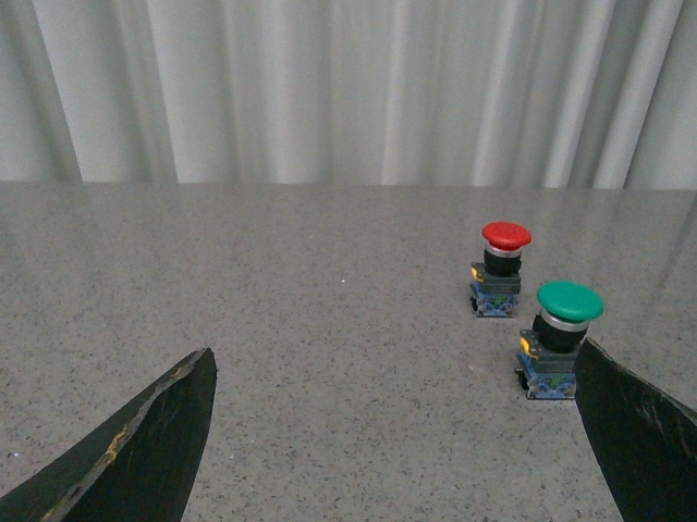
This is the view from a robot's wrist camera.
Query: Right or left: which way to slide the gripper toward the green button seen at [572, 301]?
Result: right
Query: how far forward along the approach axis is the green button seen at [572, 301] relative to the finger tips
I need it in mm. Just the number.
Result: 139
